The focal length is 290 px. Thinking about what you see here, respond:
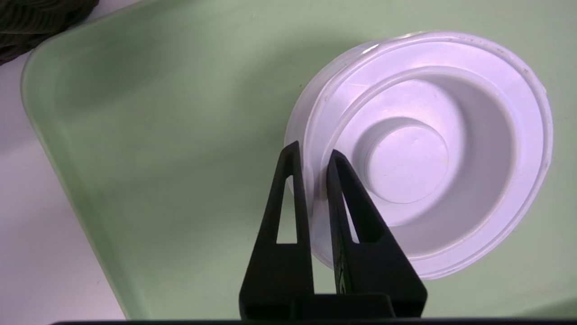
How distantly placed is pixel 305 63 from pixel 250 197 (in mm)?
88

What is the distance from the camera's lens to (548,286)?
7.50 inches

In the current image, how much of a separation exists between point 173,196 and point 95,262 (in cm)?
7.4

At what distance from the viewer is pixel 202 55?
0.564ft

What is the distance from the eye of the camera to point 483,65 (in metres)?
0.142

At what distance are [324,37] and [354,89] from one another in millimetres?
47

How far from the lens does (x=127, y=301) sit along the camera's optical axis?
19.7 centimetres

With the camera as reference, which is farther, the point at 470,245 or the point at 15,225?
the point at 15,225

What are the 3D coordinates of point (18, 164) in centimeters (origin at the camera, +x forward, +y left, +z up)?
(18.5, 17.4, 0.0)

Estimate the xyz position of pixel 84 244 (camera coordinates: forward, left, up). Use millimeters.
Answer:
(193, 137, -54)

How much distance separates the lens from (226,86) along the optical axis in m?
0.174

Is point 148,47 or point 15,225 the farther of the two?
point 15,225

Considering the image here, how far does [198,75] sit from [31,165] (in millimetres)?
125

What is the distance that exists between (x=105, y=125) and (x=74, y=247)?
0.087 meters

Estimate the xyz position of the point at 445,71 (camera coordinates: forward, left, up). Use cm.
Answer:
(14.4, -7.8, 4.6)

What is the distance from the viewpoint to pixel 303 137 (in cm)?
14.9

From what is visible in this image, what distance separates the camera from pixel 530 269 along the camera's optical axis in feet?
0.620

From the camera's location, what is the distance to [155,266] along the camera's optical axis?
0.192 m

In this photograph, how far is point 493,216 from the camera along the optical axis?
164 mm

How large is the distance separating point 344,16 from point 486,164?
0.386 ft
